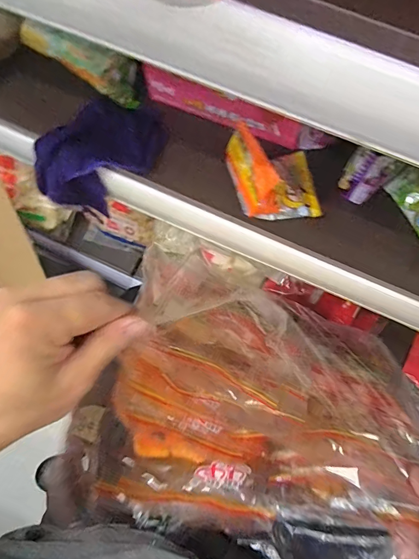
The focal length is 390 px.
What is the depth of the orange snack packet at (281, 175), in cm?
41.5
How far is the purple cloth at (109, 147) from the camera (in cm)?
46.3
